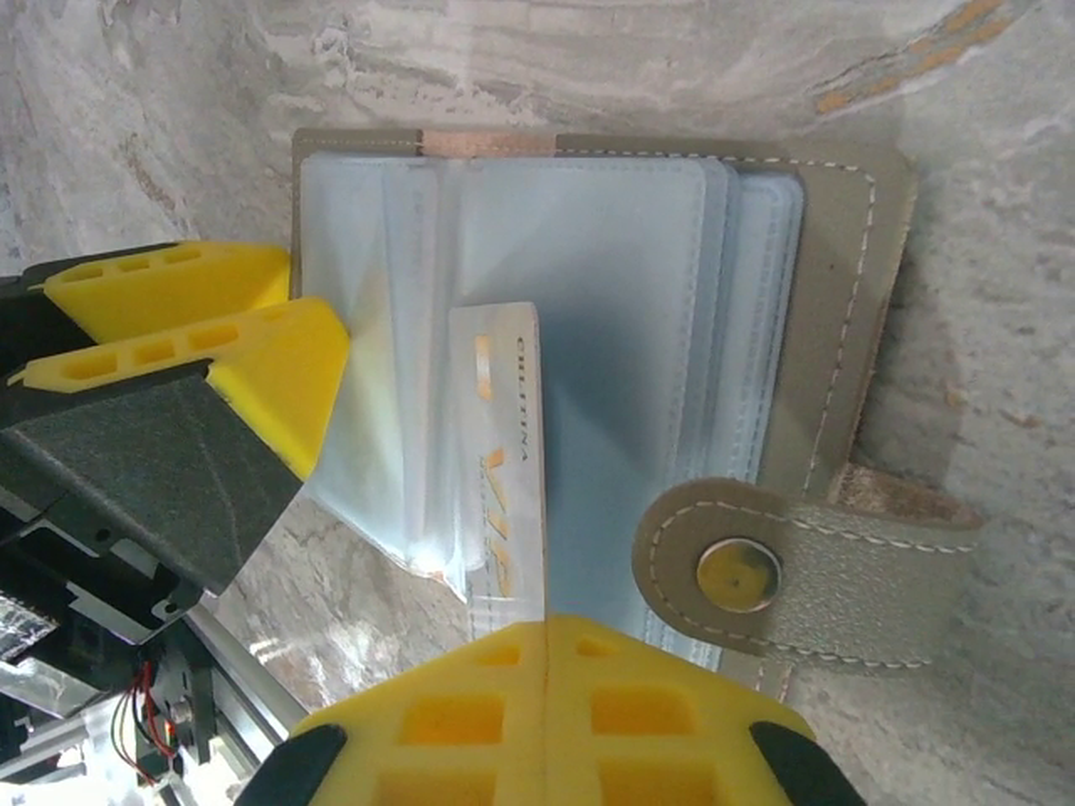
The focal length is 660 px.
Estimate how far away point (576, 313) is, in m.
0.116
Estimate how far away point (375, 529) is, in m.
0.167
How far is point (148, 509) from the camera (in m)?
0.134
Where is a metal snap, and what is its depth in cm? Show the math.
Location: (736, 575)
Edges: (696, 575), (780, 575)
Apparent size = 780 − 696 = 84 px
Real size ≈ 1.0 cm
Depth = focal length × real size / apparent size = 660 × 1.0 / 84 = 7.9 cm
